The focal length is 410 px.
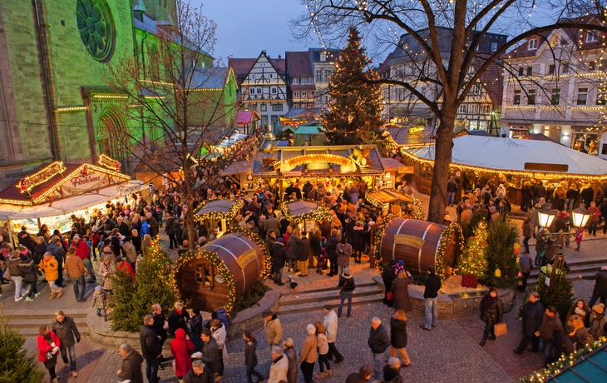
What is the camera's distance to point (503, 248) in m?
11.2

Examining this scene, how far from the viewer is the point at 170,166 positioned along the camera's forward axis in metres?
17.7

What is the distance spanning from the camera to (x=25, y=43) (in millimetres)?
18047

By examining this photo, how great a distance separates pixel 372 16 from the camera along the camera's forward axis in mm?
11453

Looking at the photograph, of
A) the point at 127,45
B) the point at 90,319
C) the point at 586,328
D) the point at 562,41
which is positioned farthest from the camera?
the point at 127,45

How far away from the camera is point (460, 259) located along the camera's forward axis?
11.8 metres

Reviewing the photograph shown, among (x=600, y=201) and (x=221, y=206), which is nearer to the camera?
(x=221, y=206)

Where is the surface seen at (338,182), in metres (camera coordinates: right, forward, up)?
(1.85, 22.19, 0.47)

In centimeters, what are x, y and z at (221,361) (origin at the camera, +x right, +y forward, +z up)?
(-158, 799, -329)

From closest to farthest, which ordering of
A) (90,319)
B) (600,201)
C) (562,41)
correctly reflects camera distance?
(90,319)
(562,41)
(600,201)

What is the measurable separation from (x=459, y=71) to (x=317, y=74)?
184ft

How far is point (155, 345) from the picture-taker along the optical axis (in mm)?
7891

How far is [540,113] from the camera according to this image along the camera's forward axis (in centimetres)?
3897

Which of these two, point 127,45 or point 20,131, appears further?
point 127,45

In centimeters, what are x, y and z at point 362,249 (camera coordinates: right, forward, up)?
(203, 1411, -197)

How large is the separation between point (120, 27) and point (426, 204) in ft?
72.1

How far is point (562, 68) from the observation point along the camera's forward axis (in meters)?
35.4

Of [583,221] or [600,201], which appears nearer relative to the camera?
[583,221]

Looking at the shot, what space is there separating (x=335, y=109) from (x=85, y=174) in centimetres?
1756

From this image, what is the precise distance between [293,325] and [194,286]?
2.65 meters

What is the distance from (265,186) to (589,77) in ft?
94.1

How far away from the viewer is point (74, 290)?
11.6m

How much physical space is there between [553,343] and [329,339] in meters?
4.36
